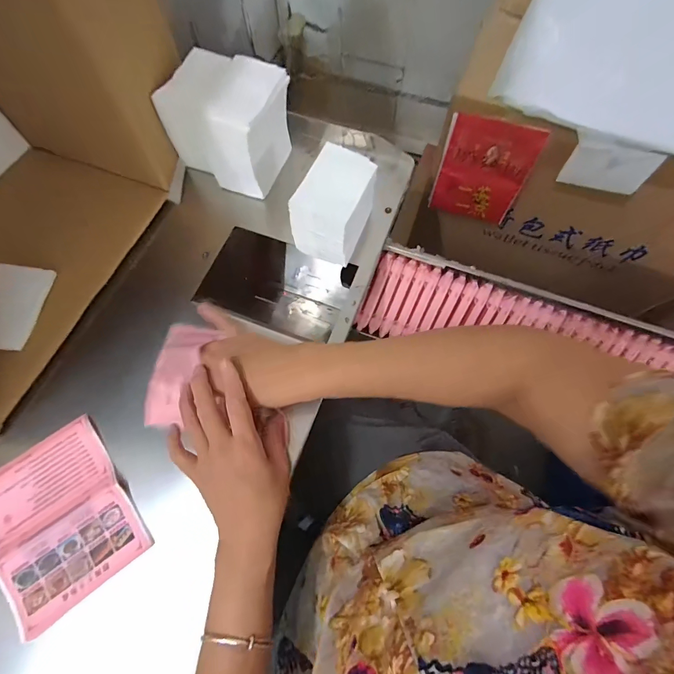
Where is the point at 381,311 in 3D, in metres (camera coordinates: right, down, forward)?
(0.065, -0.037, 0.512)

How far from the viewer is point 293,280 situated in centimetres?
61.2

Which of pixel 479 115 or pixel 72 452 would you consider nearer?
pixel 72 452

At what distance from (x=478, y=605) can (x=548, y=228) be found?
0.594 meters

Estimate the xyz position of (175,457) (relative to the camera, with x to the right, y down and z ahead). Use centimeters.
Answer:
(-15.4, 11.5, 33.8)

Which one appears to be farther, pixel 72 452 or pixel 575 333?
pixel 575 333

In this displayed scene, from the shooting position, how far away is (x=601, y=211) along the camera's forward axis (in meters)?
0.540

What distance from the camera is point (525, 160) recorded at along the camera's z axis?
49.5cm

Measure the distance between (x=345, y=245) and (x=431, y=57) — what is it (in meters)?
0.622

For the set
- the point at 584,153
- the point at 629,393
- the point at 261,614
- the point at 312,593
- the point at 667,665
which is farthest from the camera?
the point at 584,153

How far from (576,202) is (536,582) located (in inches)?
21.71

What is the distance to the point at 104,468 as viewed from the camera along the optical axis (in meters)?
0.361

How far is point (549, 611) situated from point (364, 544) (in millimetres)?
207

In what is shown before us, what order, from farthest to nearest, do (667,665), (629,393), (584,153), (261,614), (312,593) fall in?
(584,153) → (312,593) → (261,614) → (629,393) → (667,665)

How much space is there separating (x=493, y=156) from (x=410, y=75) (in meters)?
0.449

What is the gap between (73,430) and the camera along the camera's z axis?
14.57 inches

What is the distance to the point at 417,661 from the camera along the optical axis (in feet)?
0.624

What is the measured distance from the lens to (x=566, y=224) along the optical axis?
58.3 centimetres

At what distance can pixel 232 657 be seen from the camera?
10.59 inches

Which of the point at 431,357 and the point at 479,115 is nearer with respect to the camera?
the point at 431,357

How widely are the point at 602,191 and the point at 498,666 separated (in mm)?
574

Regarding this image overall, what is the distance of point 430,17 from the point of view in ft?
2.283

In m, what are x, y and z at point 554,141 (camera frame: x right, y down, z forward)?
(0.280, -0.253, 0.457)
